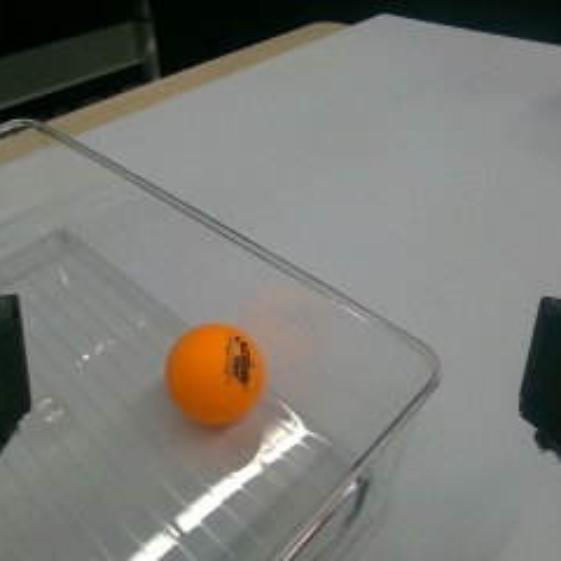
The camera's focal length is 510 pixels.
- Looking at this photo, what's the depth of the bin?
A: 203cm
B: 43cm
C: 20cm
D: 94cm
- C: 20cm
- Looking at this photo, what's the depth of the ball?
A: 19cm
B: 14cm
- A: 19cm
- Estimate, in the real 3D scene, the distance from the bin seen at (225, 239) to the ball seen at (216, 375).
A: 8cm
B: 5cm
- B: 5cm
